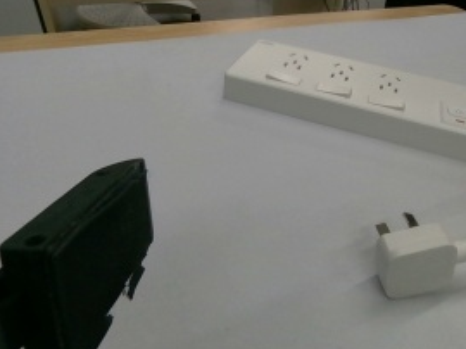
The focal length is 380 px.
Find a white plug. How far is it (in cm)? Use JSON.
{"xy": [413, 258], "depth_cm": 17.9}
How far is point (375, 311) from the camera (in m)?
0.189
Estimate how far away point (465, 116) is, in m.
0.299
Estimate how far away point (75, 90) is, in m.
0.320
